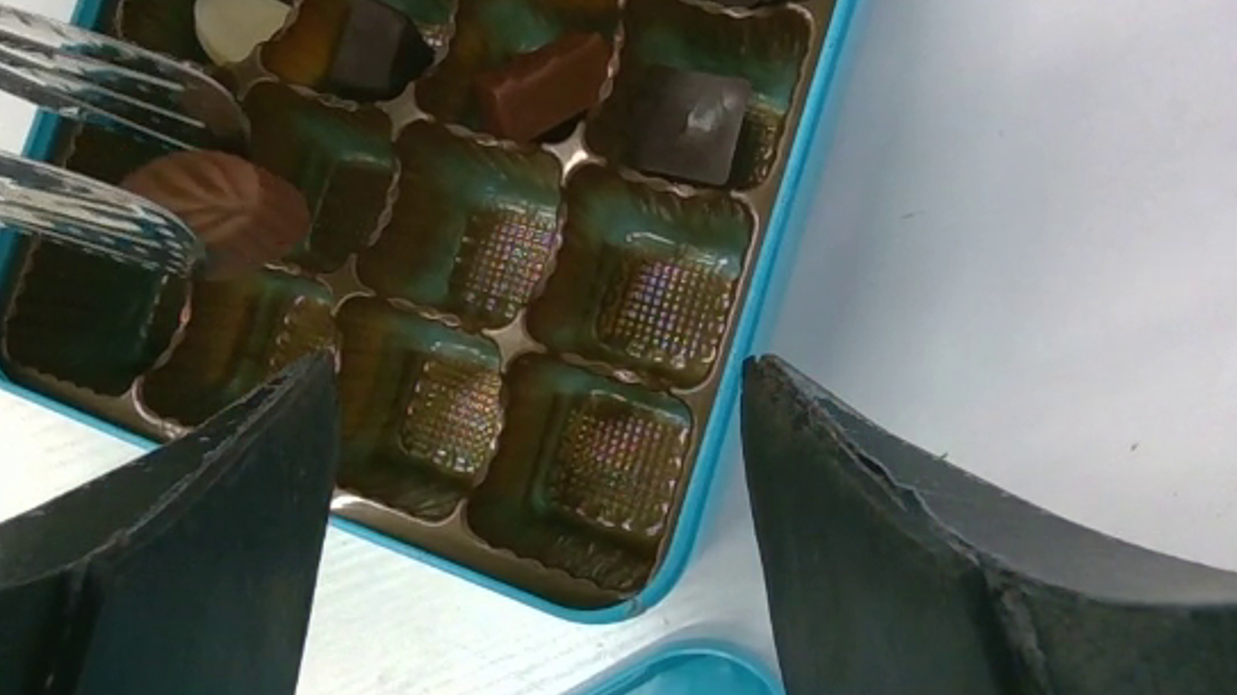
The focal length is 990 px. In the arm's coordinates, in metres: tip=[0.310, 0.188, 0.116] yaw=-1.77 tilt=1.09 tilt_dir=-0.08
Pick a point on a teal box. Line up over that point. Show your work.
Teal box: at (595, 292)
Spot straight below the gripper: (629, 403)
Gap right in the image ≈ -0.008 m
Gap up in the image ≈ 0.028 m
Image right, in the arm's axes = (cos(yaw), sin(yaw)) = (cos(-1.77), sin(-1.77)) = (-0.198, -0.980)
Image up, in the arm's axes = (-sin(yaw), cos(yaw)) = (0.980, -0.198)
Move = gap right × image right + gap up × image up = -0.008 × (-0.198, -0.980) + 0.028 × (0.980, -0.198) = (0.029, 0.002) m
Goal = tip + move = (0.310, 0.188) + (0.029, 0.002) = (0.339, 0.190) m
Distance to move = √(0.029² + 0.002²) = 0.029 m
Lined up before the move (within 0.02 m)? 0.029 ≥ 0.02, so no
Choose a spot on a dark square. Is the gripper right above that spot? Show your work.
Dark square: at (689, 105)
Spot straight below the gripper: (629, 403)
Gap right in the image ≈ 0.019 m
Gap up in the image ≈ 0.069 m
Image right, in the arm's axes = (cos(yaw), sin(yaw)) = (cos(-1.77), sin(-1.77)) = (-0.198, -0.980)
Image up, in the arm's axes = (-sin(yaw), cos(yaw)) = (0.980, -0.198)
Move = gap right × image right + gap up × image up = 0.019 × (-0.198, -0.980) + 0.069 × (0.980, -0.198) = (0.064, -0.032) m
Goal = tip + move = (0.310, 0.188) + (0.064, -0.032) = (0.374, 0.156) m
Distance to move = √(0.064² + (-0.032)²) = 0.072 m
Lined up (within 0.02 m)? 0.072 ≥ 0.02, so no
